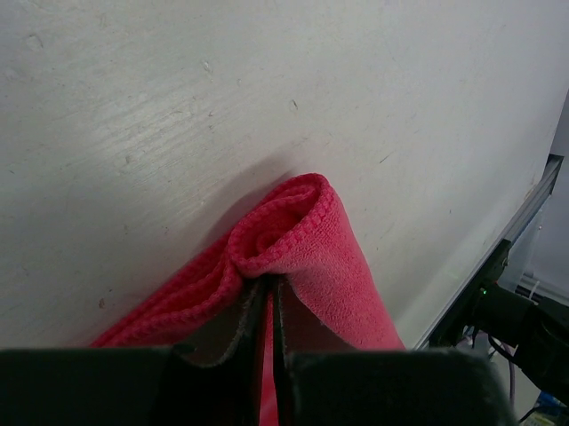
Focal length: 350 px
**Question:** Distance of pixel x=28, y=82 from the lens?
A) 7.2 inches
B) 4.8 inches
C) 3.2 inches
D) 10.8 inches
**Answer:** C)

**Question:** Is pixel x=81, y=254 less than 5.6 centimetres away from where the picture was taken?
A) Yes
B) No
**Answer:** B)

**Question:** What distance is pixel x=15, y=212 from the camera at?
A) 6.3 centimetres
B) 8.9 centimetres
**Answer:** B)

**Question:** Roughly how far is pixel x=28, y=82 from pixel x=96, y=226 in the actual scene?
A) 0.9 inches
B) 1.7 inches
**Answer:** B)

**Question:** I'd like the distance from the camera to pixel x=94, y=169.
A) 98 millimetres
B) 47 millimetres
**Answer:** A)

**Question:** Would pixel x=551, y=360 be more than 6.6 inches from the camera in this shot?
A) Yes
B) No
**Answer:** A)

